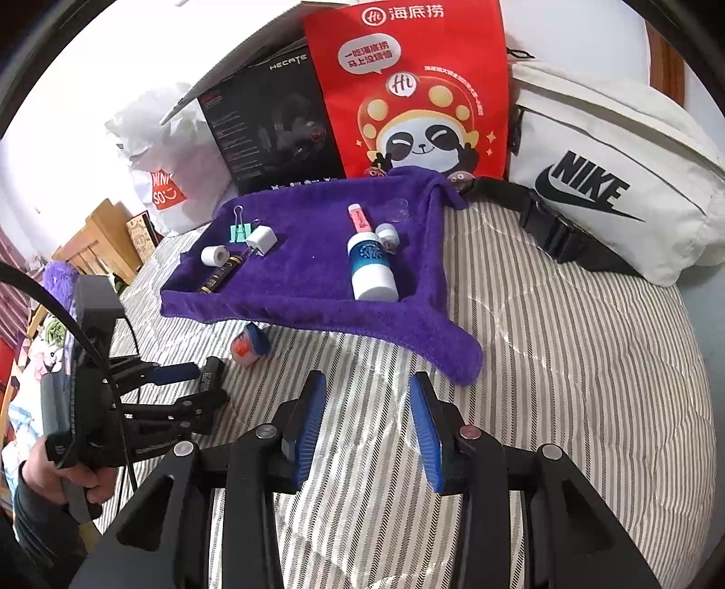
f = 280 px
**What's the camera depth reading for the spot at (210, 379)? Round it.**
23 centimeters.

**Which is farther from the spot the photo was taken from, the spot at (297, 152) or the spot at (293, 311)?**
The spot at (297, 152).

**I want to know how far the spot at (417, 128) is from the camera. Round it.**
29 centimeters.

